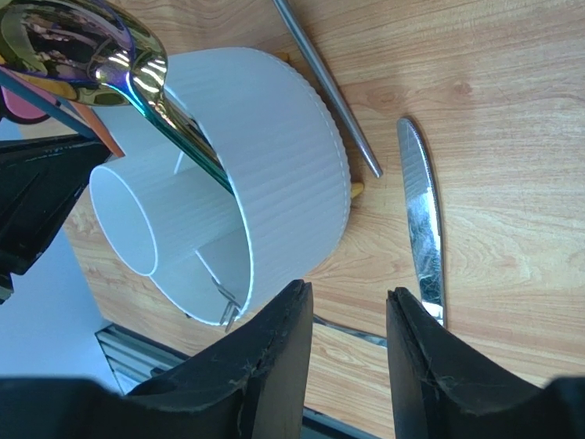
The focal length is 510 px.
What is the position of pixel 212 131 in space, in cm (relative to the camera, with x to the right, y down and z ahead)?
(-3.4, -3.9, 23.1)

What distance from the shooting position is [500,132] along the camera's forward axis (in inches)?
8.90

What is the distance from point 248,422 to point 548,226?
20.6 cm

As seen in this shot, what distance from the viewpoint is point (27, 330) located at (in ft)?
2.673

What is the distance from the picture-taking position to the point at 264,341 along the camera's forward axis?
9.7 cm

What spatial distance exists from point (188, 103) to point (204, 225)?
0.243ft

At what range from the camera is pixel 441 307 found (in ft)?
0.954

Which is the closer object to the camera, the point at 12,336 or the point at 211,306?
the point at 211,306

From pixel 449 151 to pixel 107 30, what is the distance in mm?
161

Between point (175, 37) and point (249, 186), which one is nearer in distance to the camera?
point (249, 186)

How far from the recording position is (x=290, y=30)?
291 mm

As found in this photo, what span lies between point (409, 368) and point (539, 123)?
0.169 meters

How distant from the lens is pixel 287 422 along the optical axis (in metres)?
0.097

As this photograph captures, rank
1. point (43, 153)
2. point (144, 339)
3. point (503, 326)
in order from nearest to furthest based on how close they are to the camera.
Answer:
point (503, 326) → point (43, 153) → point (144, 339)

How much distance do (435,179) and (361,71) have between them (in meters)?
0.071

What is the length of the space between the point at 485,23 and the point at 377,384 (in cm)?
26.3

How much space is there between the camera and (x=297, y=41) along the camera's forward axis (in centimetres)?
29.0

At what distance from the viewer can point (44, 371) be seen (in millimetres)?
858

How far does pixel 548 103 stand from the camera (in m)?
0.205

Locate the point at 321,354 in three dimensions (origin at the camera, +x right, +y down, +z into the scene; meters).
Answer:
(0.025, 0.111, 0.411)

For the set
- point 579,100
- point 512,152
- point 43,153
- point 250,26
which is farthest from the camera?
point 250,26

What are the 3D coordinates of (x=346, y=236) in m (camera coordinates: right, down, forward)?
(0.037, 0.011, 0.333)
